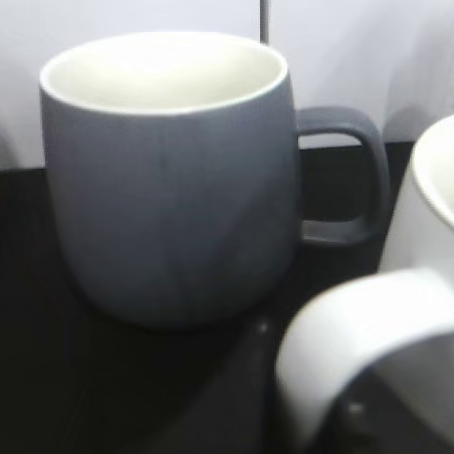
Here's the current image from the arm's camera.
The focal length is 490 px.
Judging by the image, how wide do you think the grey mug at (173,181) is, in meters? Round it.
0.11 meters

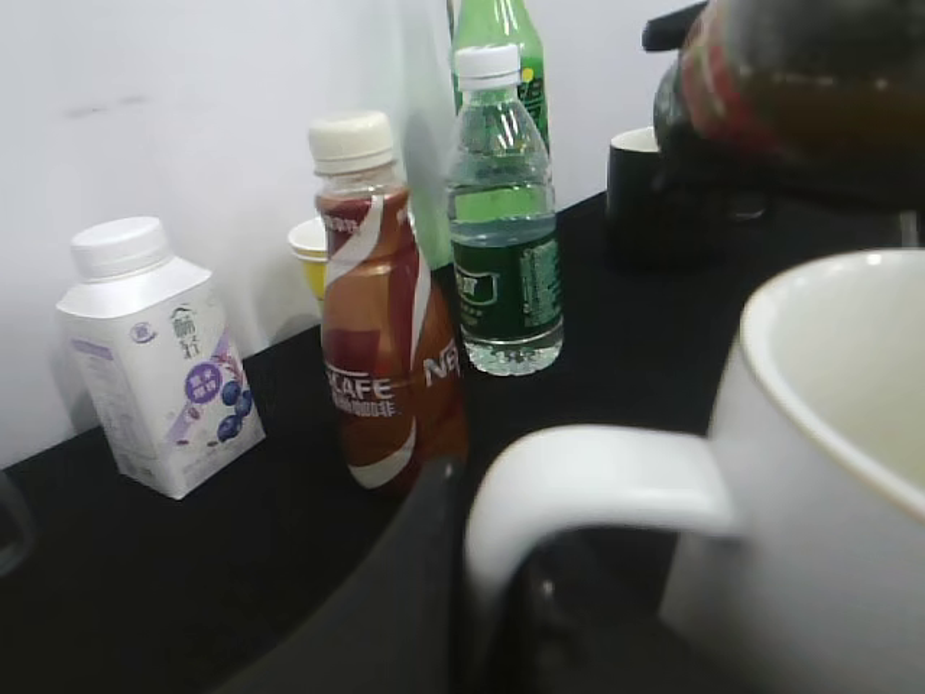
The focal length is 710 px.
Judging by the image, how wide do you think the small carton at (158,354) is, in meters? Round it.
0.07 meters

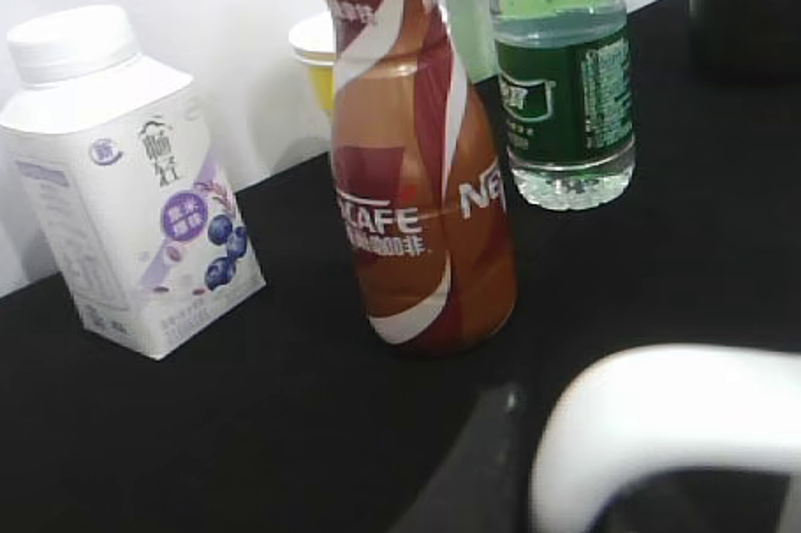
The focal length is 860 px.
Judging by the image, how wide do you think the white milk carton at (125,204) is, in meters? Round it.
0.07 meters

